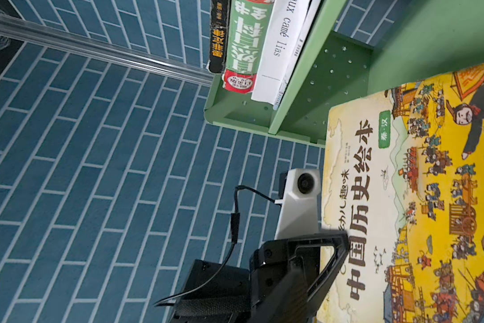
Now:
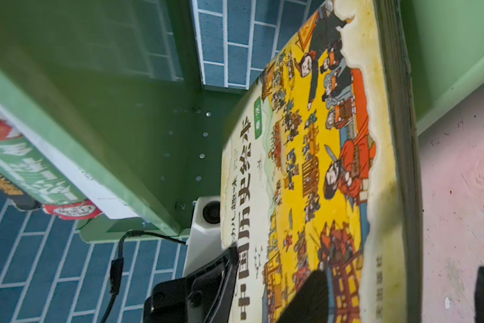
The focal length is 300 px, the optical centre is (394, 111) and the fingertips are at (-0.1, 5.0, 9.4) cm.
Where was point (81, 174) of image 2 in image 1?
[273, 49]
